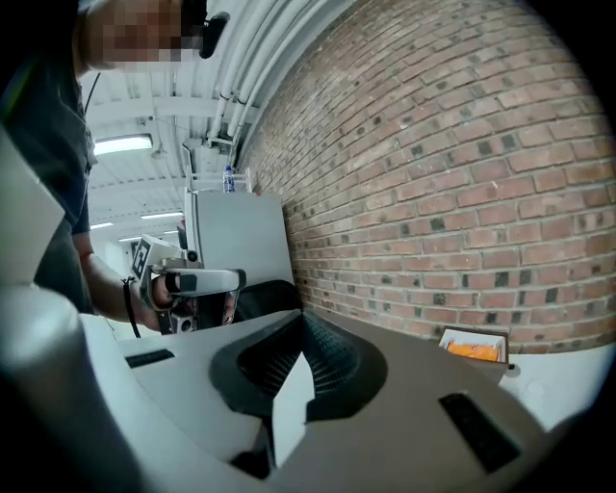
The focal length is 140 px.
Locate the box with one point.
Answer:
(474, 347)

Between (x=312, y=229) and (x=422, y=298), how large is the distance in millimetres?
618

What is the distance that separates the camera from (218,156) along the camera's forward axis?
5.788ft

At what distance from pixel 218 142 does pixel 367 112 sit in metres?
1.842

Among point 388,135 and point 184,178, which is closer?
point 388,135

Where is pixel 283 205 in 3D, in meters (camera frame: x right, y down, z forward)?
(-0.163, -0.268, 1.062)

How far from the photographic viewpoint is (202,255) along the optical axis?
0.625m

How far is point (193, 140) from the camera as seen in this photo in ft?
4.867

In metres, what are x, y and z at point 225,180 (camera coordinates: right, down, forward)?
(-0.496, -0.378, 0.798)

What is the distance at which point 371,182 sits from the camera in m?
0.502

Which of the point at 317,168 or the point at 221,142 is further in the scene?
the point at 221,142

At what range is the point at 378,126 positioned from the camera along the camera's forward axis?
1.392ft

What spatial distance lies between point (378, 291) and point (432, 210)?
358 millimetres

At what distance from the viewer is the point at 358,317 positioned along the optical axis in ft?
2.042

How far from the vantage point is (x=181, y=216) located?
11.194 feet

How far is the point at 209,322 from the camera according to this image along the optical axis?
0.171 meters

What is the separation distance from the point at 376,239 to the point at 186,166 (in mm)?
2875
